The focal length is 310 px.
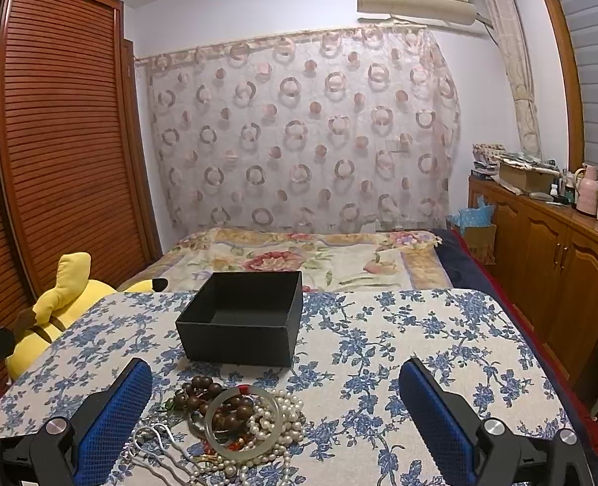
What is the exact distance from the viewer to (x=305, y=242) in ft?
4.934

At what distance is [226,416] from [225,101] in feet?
7.347

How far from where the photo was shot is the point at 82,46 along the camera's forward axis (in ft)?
2.776

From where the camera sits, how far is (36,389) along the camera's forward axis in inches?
10.17

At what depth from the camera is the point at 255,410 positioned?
0.235m

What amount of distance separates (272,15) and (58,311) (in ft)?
7.499

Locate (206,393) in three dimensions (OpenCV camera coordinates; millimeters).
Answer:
(-90, 147, 265)

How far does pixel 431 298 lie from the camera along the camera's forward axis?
41.6cm

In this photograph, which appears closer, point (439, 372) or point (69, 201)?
point (439, 372)

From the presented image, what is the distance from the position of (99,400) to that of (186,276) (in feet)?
3.818

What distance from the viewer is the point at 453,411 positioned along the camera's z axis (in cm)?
6.9

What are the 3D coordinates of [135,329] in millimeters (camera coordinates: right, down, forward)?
(-243, 125, 395)

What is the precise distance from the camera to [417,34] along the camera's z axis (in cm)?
173.3

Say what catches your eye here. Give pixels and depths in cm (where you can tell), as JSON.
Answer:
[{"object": "silver hair comb", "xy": [163, 458], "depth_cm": 20.0}, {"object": "pale jade bangle", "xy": [245, 421]}, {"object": "blue-flowered tablecloth", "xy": [401, 339], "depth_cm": 34.3}, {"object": "brown bead bracelet", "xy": [198, 391]}, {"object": "floral cover", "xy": [302, 252], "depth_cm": 139.7}, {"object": "slatted wooden wardrobe", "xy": [5, 141]}]

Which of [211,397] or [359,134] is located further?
[359,134]

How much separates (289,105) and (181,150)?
889 mm

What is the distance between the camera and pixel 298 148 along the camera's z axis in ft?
6.999

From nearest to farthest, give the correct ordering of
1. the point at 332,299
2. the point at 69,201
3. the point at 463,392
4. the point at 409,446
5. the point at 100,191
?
the point at 409,446 < the point at 463,392 < the point at 332,299 < the point at 69,201 < the point at 100,191
